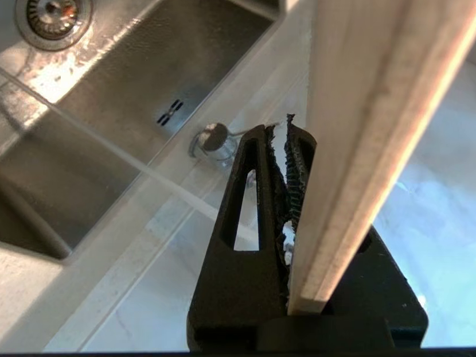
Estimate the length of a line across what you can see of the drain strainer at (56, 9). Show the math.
Physical size ≈ 10.9 cm
Edges: (15, 9), (91, 9)
Apparent size = 91 - 15 = 76 px
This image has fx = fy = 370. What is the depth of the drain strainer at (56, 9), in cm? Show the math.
Distance from the camera = focal length * physical size / apparent size = 370 * 10.9 / 76 = 53.1 cm
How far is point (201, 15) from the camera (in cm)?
64.3
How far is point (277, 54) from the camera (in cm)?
67.2
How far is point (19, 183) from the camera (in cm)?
53.5
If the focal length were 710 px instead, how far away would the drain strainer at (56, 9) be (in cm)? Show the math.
Distance from the camera = focal length * physical size / apparent size = 710 * 10.9 / 76 = 101.8 cm
